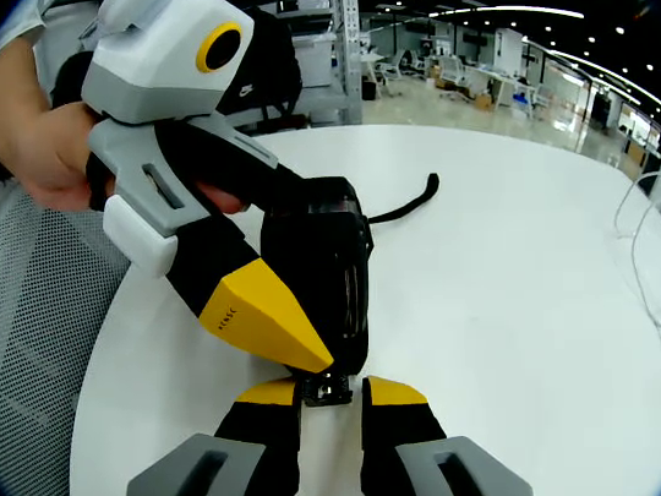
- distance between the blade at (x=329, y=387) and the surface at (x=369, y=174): 9.9 inches
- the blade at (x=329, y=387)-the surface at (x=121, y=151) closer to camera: the surface at (x=121, y=151)
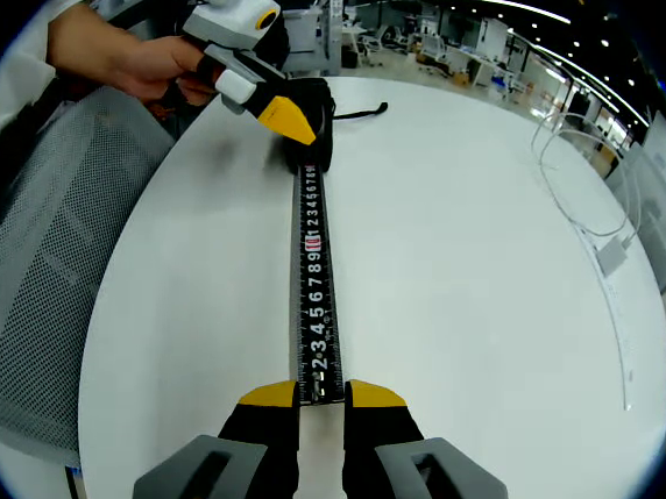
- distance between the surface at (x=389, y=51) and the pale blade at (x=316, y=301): 212.7 inches
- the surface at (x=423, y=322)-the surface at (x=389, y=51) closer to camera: the surface at (x=423, y=322)
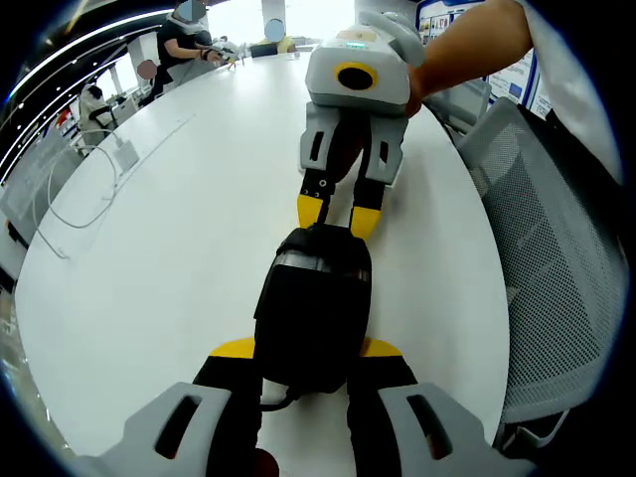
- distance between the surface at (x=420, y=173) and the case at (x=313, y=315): 10.5 inches
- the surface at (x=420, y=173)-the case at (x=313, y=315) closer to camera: the case at (x=313, y=315)
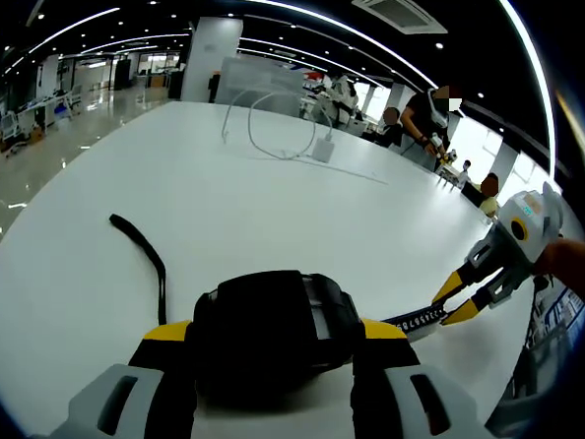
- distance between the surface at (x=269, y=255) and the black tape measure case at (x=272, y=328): 6.0 inches
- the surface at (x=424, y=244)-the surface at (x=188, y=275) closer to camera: the surface at (x=188, y=275)
